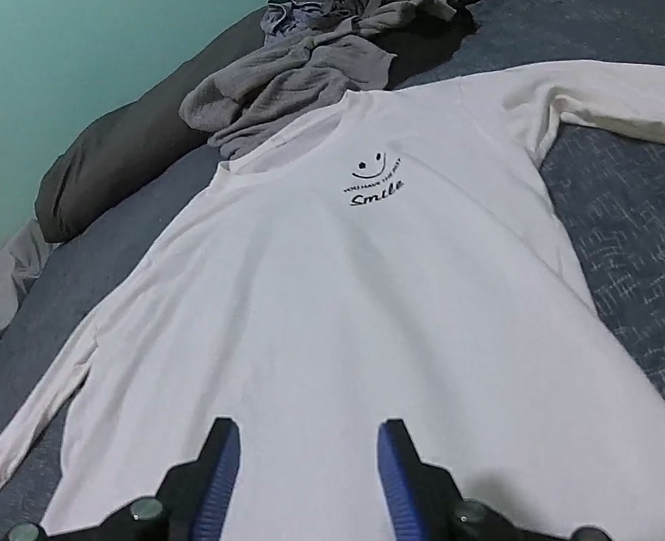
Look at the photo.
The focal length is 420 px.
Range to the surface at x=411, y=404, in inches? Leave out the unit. 7.4
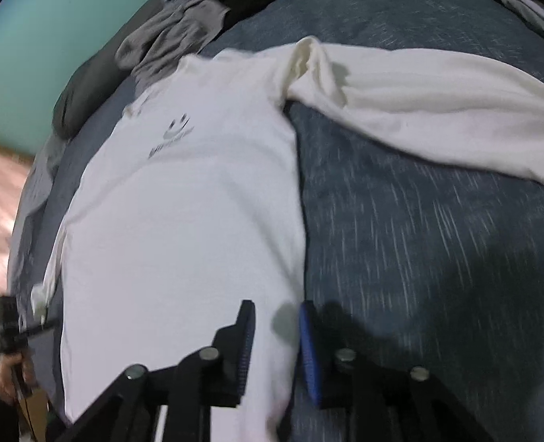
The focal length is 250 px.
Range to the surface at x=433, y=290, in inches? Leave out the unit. 3.8
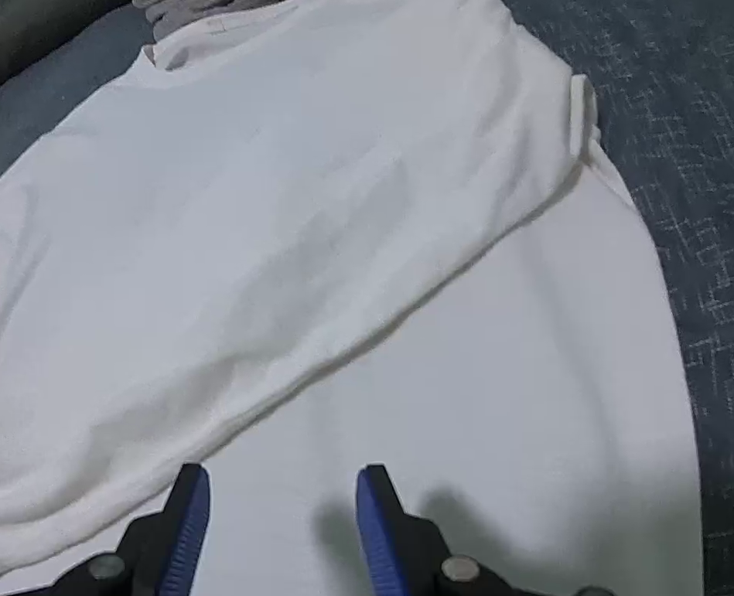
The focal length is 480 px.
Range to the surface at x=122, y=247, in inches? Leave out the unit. 10.1
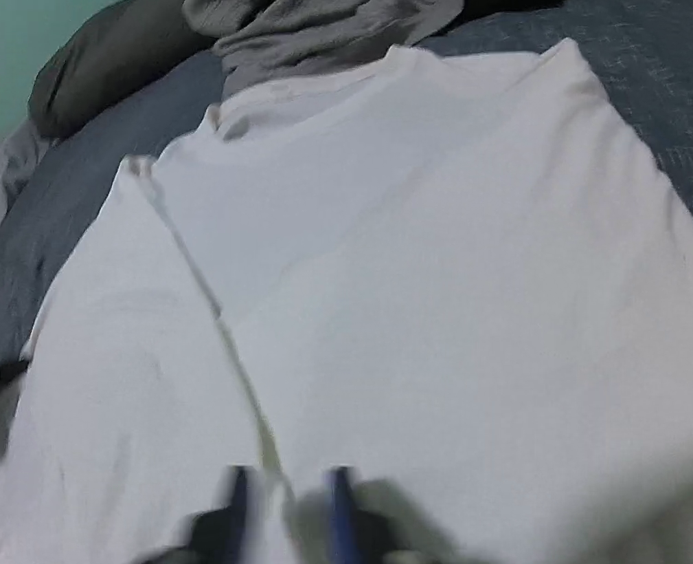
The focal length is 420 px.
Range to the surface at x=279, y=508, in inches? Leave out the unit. 5.0
